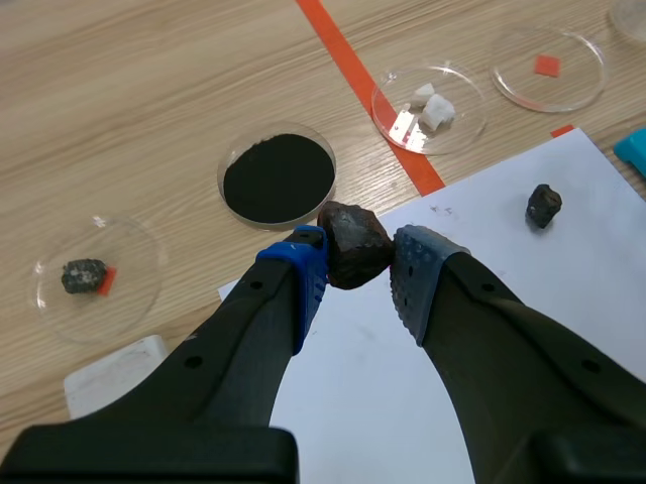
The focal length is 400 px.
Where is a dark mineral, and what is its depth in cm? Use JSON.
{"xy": [353, 240], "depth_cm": 13.5}
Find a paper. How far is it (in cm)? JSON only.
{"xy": [584, 272], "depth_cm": 26.0}
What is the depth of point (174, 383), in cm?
6.9
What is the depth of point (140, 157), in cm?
31.7
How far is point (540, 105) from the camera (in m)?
0.314
